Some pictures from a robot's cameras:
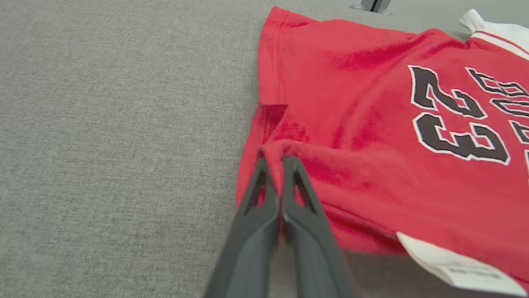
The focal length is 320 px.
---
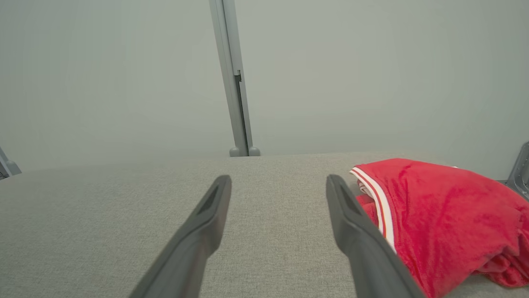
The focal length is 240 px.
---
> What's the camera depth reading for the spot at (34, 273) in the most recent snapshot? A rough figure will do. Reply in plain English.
The depth is 0.28 meters.
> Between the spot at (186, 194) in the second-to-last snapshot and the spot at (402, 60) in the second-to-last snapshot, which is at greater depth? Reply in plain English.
The spot at (402, 60) in the second-to-last snapshot sits farther back.
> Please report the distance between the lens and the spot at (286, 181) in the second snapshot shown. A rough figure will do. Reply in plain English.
Roughly 0.41 meters.
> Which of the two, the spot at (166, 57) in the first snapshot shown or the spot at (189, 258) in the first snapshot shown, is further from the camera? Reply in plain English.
I'd go with the spot at (166, 57) in the first snapshot shown.
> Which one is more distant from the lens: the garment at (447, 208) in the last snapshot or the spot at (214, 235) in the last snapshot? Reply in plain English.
The garment at (447, 208) in the last snapshot is the farther one.
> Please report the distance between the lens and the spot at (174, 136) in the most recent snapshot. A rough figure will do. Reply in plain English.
Depth: 0.87 meters.
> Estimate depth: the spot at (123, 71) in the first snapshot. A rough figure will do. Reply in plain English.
The spot at (123, 71) in the first snapshot sits about 0.26 meters away.
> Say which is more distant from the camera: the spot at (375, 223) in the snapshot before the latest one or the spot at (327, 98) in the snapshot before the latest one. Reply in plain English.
My answer is the spot at (327, 98) in the snapshot before the latest one.
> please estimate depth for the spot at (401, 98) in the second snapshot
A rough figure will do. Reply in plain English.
Somewhere near 0.73 meters.
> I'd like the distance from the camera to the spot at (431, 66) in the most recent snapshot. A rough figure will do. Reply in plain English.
It's about 0.68 meters away.
